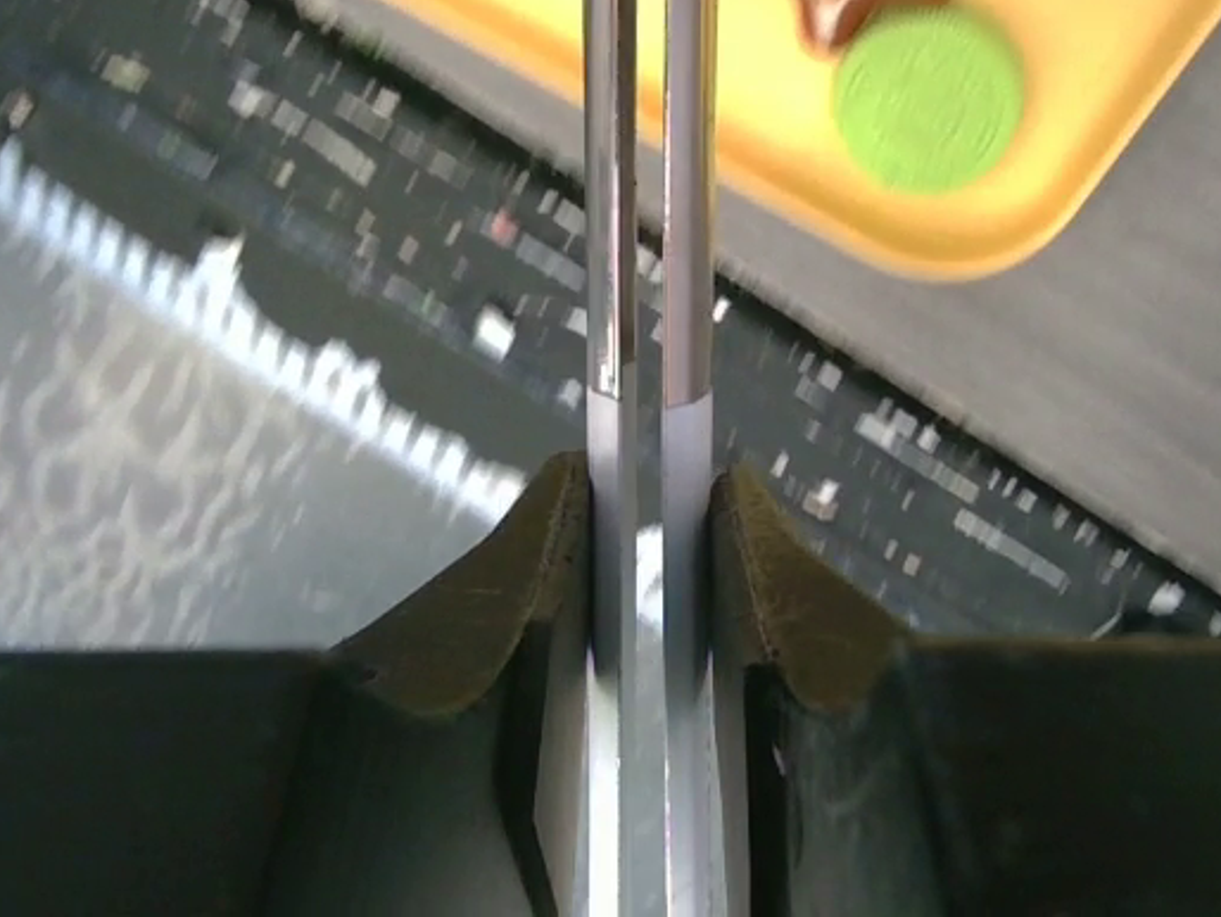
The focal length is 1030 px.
Does the green disc near column 927, row 98 stretch wider than 3.2 inches? Answer in JSON. -> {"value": false}
What is the depth value of the green disc near column 927, row 98? (Unit: inches) Answer in JSON. -> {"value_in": 9}
